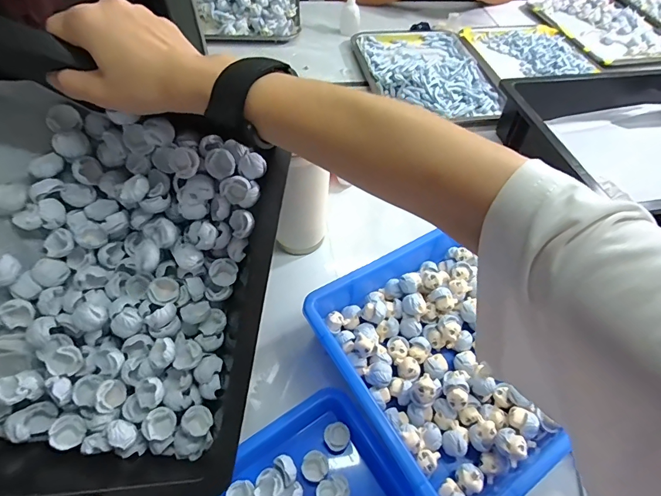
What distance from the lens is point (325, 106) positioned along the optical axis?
0.206m

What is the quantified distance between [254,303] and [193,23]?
349 millimetres

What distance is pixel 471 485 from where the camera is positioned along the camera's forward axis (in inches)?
13.22

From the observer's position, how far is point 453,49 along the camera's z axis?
84.0 cm

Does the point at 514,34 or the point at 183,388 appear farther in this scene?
the point at 514,34

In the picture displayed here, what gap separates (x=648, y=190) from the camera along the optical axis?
0.716 metres

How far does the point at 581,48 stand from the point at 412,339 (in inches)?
33.90

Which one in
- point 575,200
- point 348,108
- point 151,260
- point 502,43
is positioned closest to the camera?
point 575,200

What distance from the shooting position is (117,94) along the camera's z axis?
0.261 m

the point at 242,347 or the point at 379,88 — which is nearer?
the point at 242,347

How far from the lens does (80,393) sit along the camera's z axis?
32.4 cm

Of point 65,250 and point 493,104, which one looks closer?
point 65,250

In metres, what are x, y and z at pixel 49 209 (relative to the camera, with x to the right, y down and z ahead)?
(-0.225, -0.031, 0.322)

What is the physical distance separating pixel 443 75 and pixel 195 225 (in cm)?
62.5

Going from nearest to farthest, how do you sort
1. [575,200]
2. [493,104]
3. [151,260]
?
[575,200], [151,260], [493,104]

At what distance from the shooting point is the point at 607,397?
0.162 m

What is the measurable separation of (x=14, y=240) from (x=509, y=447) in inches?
17.67

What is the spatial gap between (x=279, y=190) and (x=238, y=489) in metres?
0.260

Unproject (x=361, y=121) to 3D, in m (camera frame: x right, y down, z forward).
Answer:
(0.016, -0.065, 0.197)

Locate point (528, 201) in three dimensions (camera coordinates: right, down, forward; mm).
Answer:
(88, -20, 166)

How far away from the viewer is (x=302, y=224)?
0.507 m

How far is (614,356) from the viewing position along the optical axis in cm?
14.9

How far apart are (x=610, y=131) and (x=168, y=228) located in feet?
2.627
